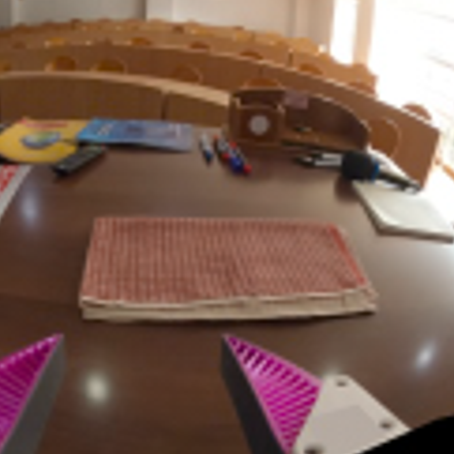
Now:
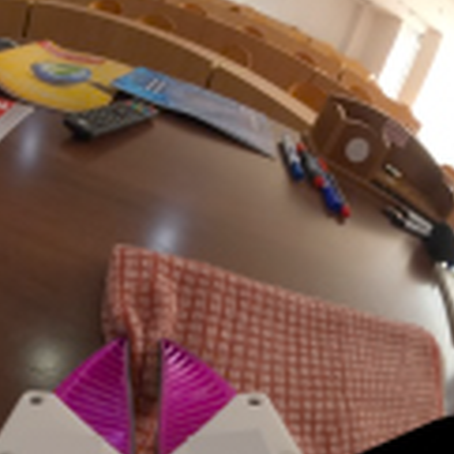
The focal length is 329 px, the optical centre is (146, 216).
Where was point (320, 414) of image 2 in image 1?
[213, 267]
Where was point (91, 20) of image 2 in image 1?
[52, 82]
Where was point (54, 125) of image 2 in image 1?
[46, 172]
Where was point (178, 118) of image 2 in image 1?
[121, 147]
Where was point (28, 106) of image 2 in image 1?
[27, 165]
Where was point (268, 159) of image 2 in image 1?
[189, 153]
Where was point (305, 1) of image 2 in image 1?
out of view
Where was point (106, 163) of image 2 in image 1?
[80, 183]
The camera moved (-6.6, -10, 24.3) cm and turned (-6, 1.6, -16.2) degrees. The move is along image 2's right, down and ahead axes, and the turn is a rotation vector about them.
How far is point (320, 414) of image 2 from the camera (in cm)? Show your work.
Same point in image 1: (213, 267)
Lens distortion: too large to triangulate
Estimated depth ≈ 17.6 cm
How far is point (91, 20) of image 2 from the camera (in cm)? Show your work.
Same point in image 1: (52, 82)
Lens distortion: too large to triangulate
Estimated depth ≈ 203.7 cm
